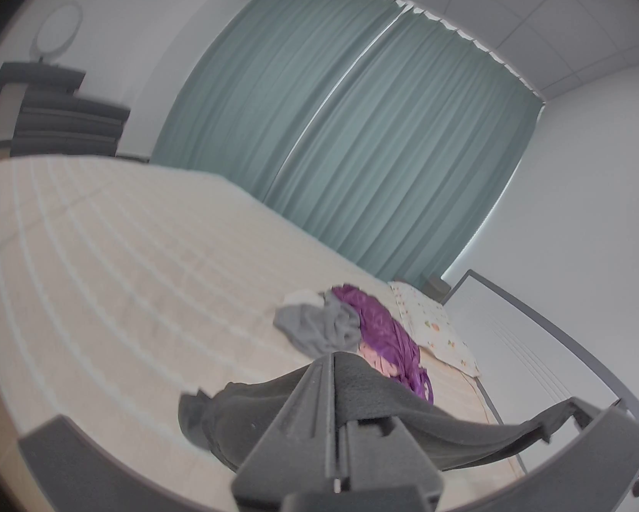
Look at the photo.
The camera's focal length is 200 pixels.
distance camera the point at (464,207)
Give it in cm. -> 141 centimetres.
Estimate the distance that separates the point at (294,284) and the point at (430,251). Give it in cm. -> 138 centimetres.
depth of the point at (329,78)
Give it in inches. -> 53 inches.
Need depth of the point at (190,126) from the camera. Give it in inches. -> 66 inches.
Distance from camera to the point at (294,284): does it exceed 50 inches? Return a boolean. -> False
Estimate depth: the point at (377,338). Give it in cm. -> 52 centimetres.
